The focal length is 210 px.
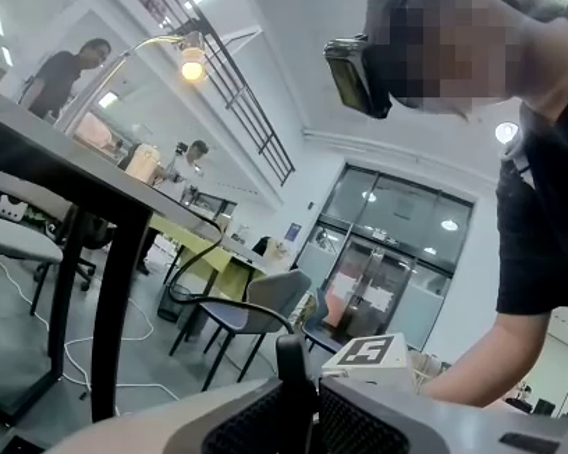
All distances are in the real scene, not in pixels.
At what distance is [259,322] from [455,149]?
5.284m

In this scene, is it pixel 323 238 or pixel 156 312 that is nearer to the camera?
pixel 156 312

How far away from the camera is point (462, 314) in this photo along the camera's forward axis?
299.3 cm

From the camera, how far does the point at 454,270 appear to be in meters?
3.588

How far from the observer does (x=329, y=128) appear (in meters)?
5.719

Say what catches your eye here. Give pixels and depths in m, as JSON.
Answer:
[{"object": "desk", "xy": [116, 312], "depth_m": 0.307}]

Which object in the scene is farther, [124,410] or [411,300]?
[411,300]

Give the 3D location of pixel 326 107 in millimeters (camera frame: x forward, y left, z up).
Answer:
(5282, -1039, 3124)

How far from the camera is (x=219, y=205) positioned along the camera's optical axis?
638.7 cm

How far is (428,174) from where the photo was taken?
176.11 inches

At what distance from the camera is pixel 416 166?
466.3 centimetres

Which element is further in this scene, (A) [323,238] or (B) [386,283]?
(A) [323,238]

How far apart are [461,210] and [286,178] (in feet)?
14.798

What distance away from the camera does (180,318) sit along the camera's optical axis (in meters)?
1.572

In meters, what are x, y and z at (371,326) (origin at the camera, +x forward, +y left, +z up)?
(3.775, -1.808, -2.006)

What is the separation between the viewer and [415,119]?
3.975m

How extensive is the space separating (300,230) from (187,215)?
4873mm

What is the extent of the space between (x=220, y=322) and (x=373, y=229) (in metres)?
4.435
